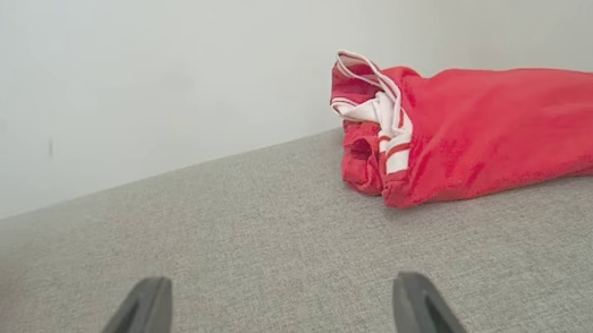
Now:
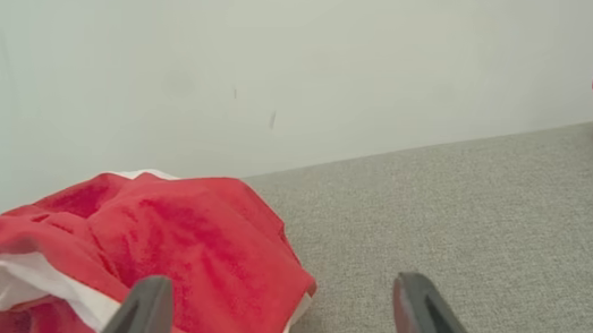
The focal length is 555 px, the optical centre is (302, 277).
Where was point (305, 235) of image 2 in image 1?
[43, 276]
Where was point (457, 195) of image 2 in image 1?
[200, 214]
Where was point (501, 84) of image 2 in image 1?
[273, 95]
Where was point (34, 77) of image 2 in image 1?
out of view
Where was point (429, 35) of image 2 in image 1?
[193, 53]
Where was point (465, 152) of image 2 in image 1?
[223, 168]
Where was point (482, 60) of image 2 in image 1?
[250, 73]
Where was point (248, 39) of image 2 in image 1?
[4, 69]
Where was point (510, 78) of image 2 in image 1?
[281, 89]
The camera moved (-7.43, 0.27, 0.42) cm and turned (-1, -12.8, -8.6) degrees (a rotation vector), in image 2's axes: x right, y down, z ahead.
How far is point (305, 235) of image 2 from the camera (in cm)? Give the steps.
In image 1: (43, 276)
Lens distortion: small
Without the rotation = (43, 276) rotated by (1, 12.8, 8.6) degrees = (185, 240)
Parallax in x = 185 - 305 = -120 px
Pixels from centre = 185 - 302 = -117 px
Depth = (focal length * move right - pixels from centre * move ahead) / parallax = (555 * (-7.43) - (-117) * 0.42) / (-120) = (-4123.65 - (-49.14)) / (-120) = -4074.51 / (-120) = 34.0 cm
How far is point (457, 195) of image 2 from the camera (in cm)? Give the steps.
In image 1: (200, 214)
Lens distortion: small
Without the rotation = (200, 214) rotated by (1, 12.8, 8.6) degrees = (336, 200)
Parallax in x = 336 - 457 = -121 px
Pixels from centre = 336 - 302 = 34 px
Depth = (focal length * move right - pixels from centre * move ahead) / parallax = (555 * (-7.43) - 34 * 0.42) / (-121) = (-4123.65 - 14.28) / (-121) = -4137.93 / (-121) = 34.2 cm
